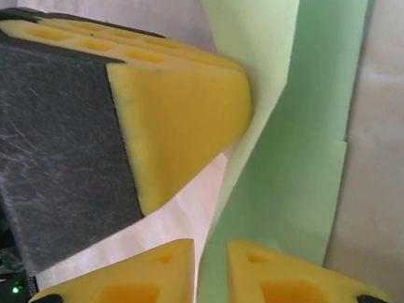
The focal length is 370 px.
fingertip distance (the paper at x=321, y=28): 0.064 meters
